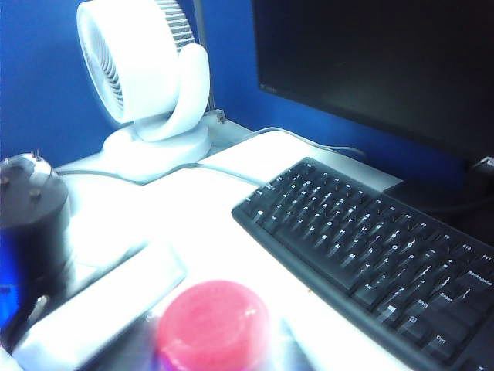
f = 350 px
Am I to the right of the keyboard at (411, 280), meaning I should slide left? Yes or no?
no
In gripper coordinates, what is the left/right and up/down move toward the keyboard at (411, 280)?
It's 6.3in to the right and 6.9in down in the gripper's frame.
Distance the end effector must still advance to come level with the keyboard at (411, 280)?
It's 7.2in.
